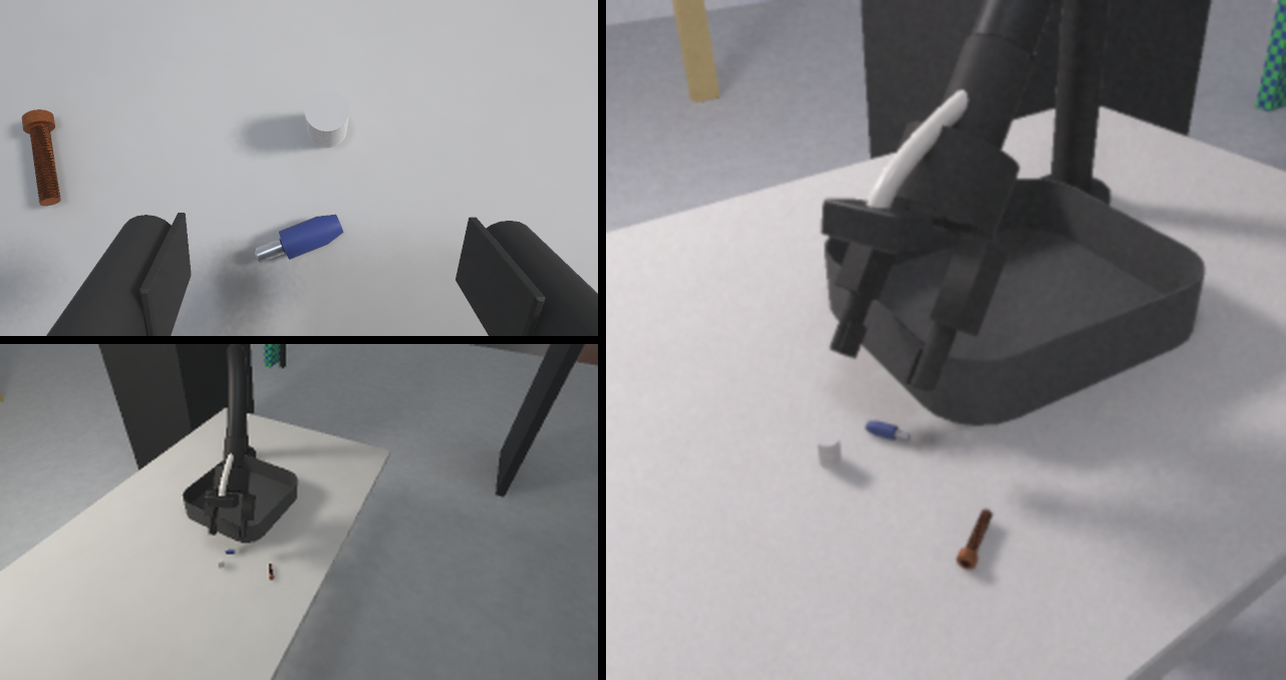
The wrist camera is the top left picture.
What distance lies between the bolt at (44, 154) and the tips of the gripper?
13.2cm

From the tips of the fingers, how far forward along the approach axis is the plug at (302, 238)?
3.5cm

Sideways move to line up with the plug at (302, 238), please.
left 0.3cm

